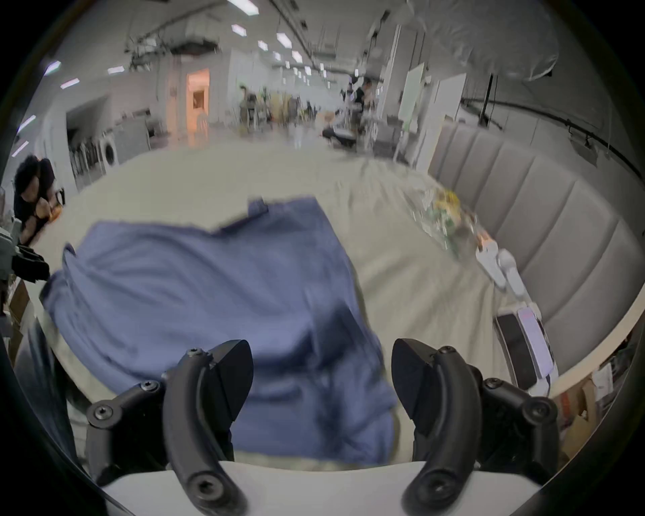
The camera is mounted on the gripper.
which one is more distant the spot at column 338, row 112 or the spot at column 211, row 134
spot at column 211, row 134
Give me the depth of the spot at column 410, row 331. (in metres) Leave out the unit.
0.229
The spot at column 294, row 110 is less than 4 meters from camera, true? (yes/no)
No
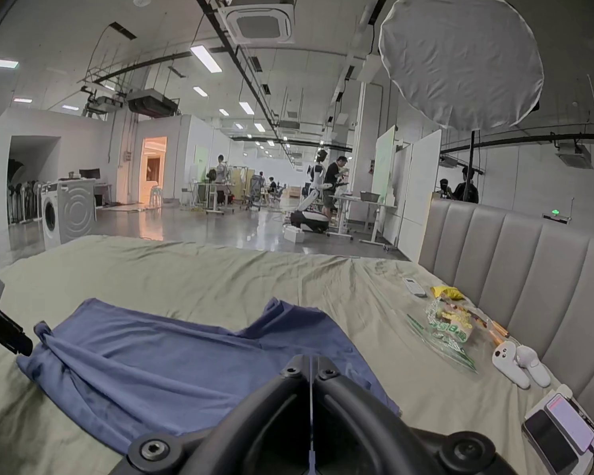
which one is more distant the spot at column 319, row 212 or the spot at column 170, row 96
spot at column 170, row 96
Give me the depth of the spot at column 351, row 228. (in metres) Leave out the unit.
4.911
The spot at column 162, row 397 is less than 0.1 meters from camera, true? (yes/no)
No
